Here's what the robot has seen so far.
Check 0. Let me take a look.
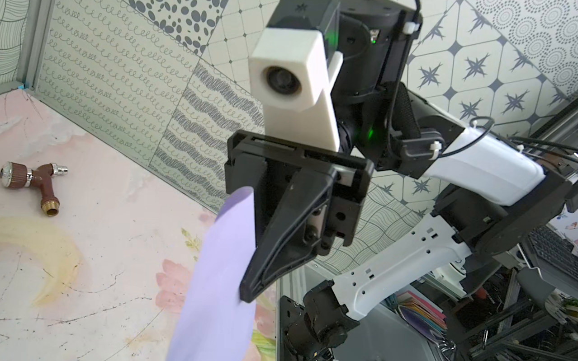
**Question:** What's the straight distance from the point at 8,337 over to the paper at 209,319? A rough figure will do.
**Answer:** Approx. 344 millimeters

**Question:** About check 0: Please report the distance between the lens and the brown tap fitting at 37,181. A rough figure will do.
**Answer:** Approx. 434 millimeters

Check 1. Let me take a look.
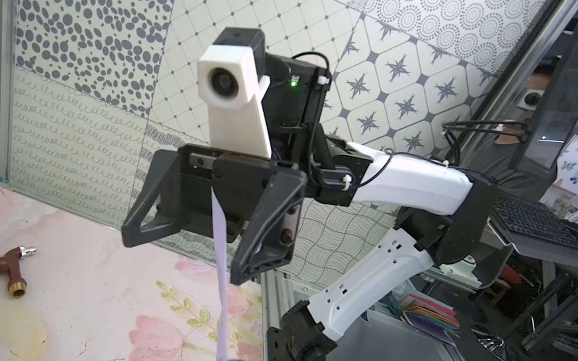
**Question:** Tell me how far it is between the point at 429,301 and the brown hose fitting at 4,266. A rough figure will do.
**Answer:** Approx. 1059 millimeters

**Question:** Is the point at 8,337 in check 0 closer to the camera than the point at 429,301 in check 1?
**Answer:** Yep

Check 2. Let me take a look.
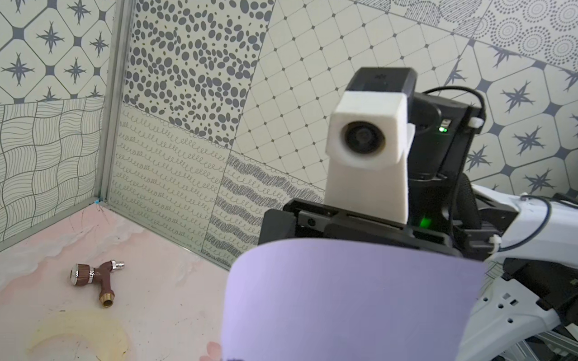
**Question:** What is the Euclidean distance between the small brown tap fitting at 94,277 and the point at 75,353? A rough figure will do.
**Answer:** Approx. 147 millimeters

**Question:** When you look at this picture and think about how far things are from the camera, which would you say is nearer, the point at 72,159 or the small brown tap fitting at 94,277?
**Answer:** The small brown tap fitting at 94,277

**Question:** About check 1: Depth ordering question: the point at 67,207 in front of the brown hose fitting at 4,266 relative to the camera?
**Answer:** Nope

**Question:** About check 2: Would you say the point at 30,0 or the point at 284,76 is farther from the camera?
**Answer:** The point at 284,76

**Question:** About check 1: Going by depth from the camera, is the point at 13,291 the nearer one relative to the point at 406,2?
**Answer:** Yep

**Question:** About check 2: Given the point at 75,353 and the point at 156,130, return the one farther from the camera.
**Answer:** The point at 156,130

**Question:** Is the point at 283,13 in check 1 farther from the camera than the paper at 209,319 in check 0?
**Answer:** Yep

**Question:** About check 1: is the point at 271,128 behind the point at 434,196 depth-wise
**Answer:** Nope

